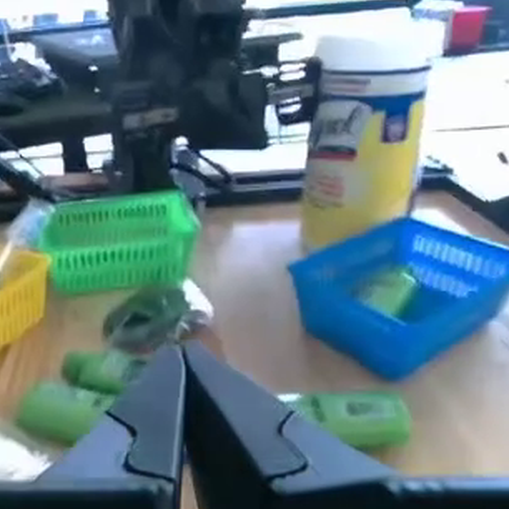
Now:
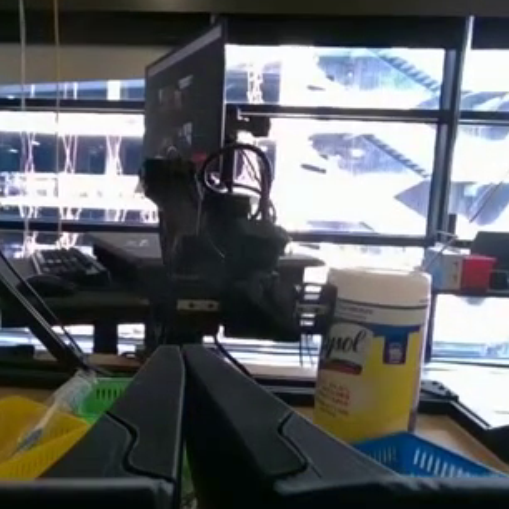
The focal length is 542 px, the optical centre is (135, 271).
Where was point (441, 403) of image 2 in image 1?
[437, 178]
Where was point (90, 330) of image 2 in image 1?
[58, 148]
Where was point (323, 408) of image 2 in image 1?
[312, 202]
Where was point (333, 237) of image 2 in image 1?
[306, 8]
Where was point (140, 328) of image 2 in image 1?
[107, 139]
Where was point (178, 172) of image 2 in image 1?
out of view
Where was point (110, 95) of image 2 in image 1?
out of view
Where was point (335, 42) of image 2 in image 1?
out of view
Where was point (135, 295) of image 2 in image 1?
[95, 102]
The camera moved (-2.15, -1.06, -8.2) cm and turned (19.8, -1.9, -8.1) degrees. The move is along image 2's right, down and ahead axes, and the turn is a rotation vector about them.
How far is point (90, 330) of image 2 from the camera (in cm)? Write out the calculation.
Match in image 1: (58, 148)
Lens distortion: small
Corrected for the turn = (58, 148) rotated by (-19.8, 1.9, 8.1) degrees = (82, 329)
Parallax in x = 82 - 90 = -8 px, too small to triangulate
Estimated depth ≈ 110.6 cm
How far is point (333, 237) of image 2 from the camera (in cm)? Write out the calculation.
Match in image 1: (306, 8)
Lens distortion: small
Corrected for the turn = (306, 8) rotated by (-19.8, 1.9, 8.1) degrees = (330, 236)
Parallax in x = 330 - 333 = -3 px, too small to triangulate
Estimated depth ≈ 339.7 cm
